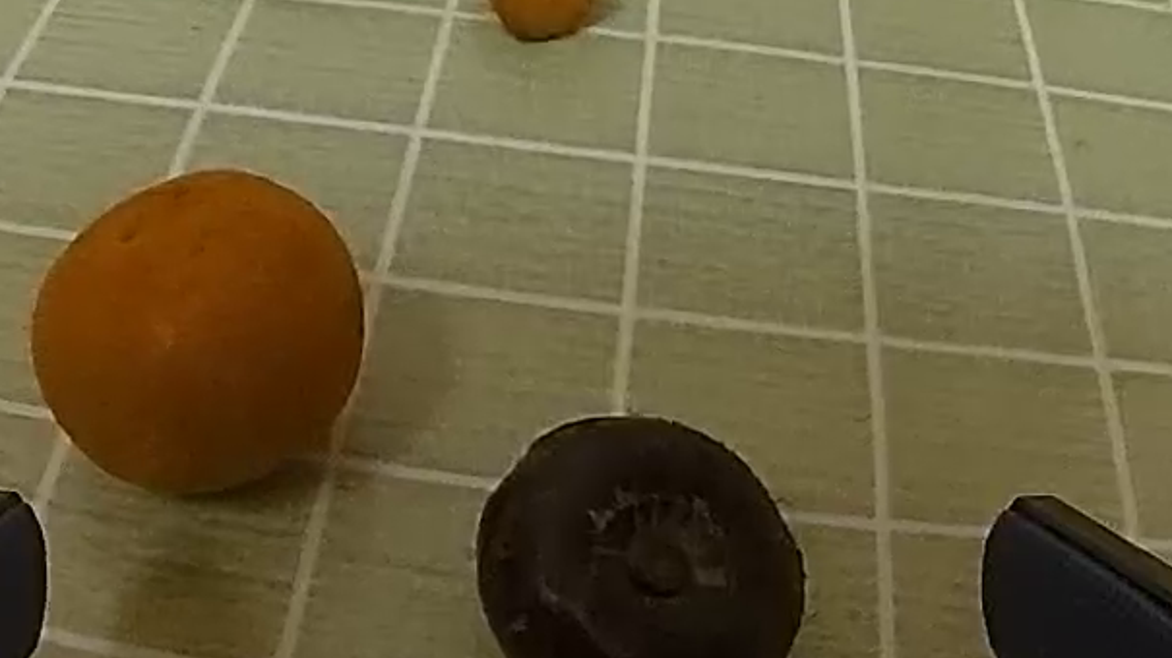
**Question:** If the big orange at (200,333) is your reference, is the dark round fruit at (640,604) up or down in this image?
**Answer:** Down.

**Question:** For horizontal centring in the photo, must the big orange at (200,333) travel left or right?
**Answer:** Right.

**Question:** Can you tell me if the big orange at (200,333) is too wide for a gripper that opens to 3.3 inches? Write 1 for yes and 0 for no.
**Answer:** 0

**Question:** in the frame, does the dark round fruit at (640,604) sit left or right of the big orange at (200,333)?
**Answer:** Right.

